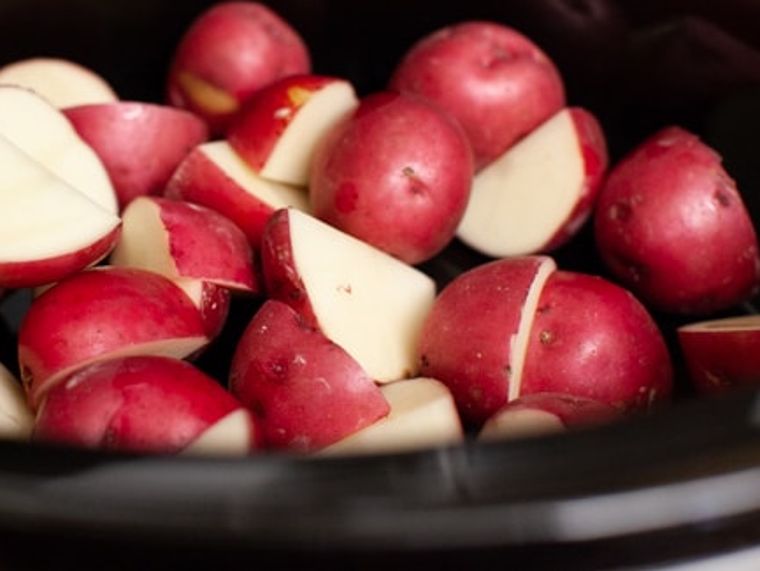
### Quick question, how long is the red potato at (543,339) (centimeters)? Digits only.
6.3

